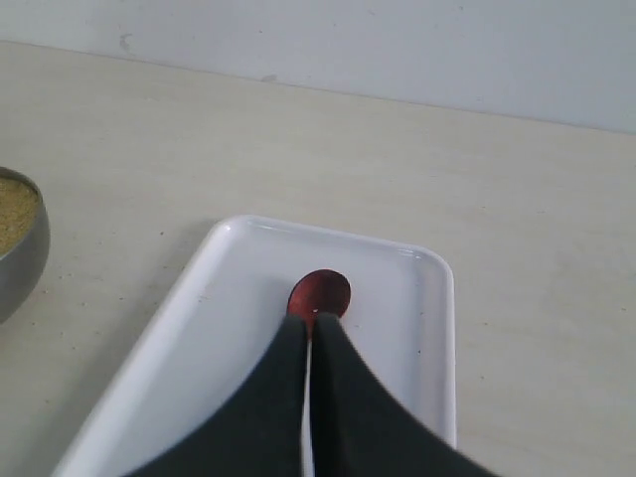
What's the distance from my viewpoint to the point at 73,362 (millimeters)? 316 millimeters
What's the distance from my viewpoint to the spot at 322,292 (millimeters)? 364 millimeters
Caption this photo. A dark gripper over a white tray holding a dark red rounded object, with a grey bowl to the left.
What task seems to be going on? The gripper seems to be reaching for or handling a dark red object in a white tray.
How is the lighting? soft and fairly even
